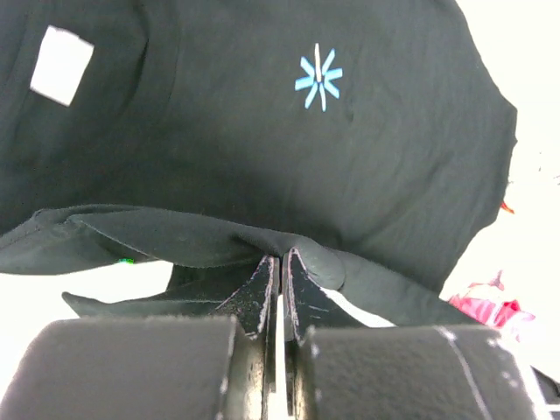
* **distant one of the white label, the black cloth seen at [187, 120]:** The black cloth.
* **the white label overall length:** 0.04 m.
